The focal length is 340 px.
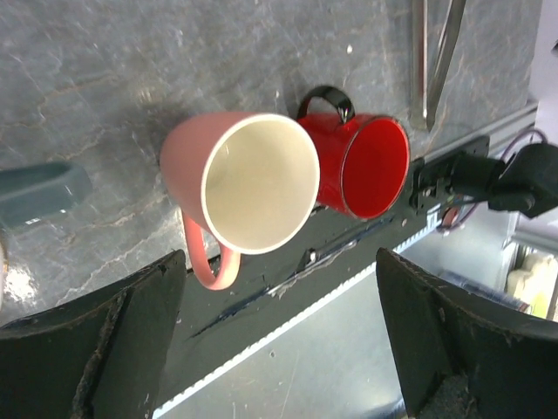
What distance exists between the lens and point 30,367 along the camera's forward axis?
59 mm

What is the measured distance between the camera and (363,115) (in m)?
0.269

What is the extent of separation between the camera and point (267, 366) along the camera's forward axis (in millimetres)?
392

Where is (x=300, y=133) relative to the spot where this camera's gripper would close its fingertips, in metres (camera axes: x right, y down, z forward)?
(0.012, -0.065, 0.053)

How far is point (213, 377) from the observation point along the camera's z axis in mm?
346

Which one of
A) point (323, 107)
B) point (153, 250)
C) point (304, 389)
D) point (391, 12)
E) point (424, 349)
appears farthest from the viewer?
point (304, 389)

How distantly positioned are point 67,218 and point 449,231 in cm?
54.3

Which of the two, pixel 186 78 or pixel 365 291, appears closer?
pixel 186 78

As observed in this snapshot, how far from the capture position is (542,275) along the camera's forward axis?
2.607 feet

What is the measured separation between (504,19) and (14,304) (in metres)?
0.677

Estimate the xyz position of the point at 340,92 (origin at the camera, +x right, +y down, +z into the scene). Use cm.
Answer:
(4.1, -8.6, 24.9)

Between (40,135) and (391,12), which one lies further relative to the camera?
(391,12)

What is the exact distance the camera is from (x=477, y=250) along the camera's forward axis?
2.212ft

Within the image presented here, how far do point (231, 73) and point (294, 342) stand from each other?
305 millimetres

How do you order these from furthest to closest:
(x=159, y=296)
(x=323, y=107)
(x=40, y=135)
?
(x=323, y=107) → (x=40, y=135) → (x=159, y=296)

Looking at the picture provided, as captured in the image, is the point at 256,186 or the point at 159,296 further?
the point at 256,186

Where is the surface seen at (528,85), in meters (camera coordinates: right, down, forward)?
(0.452, -0.230, 0.624)

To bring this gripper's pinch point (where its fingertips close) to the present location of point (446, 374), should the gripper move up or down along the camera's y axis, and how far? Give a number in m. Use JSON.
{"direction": "down", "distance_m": 0.020}

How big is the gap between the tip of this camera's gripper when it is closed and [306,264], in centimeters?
24.0

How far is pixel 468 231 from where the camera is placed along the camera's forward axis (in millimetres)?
627

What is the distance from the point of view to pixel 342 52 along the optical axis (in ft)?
1.101

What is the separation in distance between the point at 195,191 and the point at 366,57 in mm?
267

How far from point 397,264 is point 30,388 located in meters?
0.104

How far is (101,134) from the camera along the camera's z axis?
0.754 ft

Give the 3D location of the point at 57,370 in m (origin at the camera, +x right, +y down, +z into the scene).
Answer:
(-0.044, 0.031, 0.065)

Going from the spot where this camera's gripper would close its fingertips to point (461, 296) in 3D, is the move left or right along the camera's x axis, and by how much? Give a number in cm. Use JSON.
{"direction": "right", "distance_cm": 4.8}
